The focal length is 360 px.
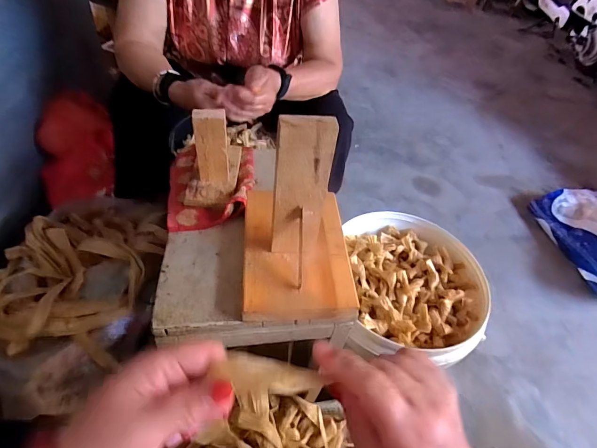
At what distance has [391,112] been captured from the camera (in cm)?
188.7

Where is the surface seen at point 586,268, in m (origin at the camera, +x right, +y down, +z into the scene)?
(0.920, 0.142, 1.157)

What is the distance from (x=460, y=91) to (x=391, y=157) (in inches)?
35.32

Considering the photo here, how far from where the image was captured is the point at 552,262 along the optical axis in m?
1.22

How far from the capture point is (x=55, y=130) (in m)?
0.95

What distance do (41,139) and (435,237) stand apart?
1.03 m

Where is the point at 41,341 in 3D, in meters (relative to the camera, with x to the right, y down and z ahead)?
(-0.483, 0.221, 0.681)

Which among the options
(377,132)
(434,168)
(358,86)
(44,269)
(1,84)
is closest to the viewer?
(44,269)

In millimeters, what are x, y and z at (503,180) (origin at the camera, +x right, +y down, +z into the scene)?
(872, -183, 1546)

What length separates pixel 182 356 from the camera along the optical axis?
23.6 centimetres

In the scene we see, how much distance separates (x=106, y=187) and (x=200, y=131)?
0.64 meters

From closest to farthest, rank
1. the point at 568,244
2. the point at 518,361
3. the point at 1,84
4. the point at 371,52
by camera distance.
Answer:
the point at 1,84 < the point at 518,361 < the point at 568,244 < the point at 371,52

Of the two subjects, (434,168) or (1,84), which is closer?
(1,84)

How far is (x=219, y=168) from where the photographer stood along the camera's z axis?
561 millimetres

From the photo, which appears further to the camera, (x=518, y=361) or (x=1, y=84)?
(x=518, y=361)

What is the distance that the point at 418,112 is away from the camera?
191.6cm

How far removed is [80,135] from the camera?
3.172 feet

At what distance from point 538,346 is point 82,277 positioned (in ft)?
3.74

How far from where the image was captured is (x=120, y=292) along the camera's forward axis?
723 mm

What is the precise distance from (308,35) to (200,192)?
1.544 ft

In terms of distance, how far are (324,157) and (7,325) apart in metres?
0.71

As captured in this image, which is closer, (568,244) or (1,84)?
(1,84)

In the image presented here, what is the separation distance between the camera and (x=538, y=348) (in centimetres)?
98.9
